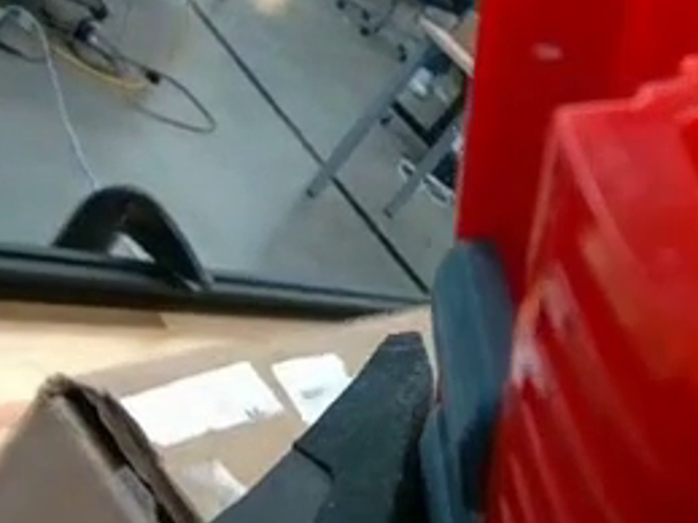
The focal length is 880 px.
Q1. Report the depth value at point (327, 119).
A1. 3.88 m

Q2. How far does point (184, 171) lie from the point of view of this shot?
A2. 2.68 m

Q3. From where the camera sits, does point (189, 74) lie nearer than point (133, 98)?
A3. no

